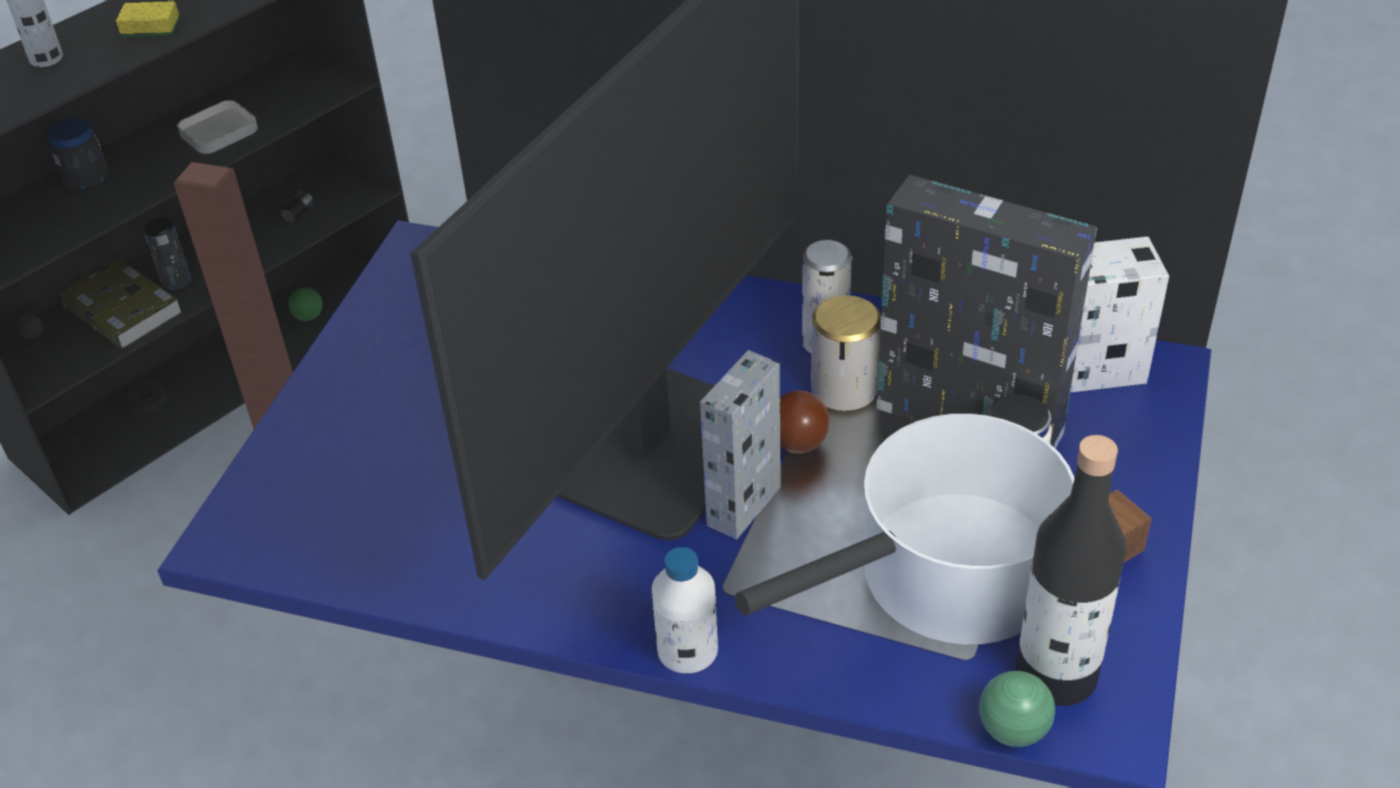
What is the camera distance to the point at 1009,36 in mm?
1886

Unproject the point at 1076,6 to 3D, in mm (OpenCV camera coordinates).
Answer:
(424, -437, 1836)

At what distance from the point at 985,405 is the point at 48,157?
1.862 m

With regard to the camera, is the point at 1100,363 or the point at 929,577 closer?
the point at 929,577

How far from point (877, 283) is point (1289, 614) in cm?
100.8

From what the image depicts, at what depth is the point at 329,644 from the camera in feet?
8.875

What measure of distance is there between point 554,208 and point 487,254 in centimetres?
9.5

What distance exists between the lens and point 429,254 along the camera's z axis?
48.76 inches

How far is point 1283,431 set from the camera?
9.750 ft

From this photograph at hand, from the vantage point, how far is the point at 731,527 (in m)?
1.652

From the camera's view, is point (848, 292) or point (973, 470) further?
point (848, 292)

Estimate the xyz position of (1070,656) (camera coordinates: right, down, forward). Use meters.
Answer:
(0.330, 0.234, 1.449)

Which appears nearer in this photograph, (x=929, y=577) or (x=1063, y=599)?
(x=1063, y=599)

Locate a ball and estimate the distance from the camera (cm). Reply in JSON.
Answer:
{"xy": [802, 421], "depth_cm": 169.9}

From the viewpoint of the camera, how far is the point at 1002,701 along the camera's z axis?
143.5 cm

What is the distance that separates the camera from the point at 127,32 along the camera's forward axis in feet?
8.767

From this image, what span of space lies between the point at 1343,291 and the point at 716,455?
2.098 metres

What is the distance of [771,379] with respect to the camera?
5.201 feet
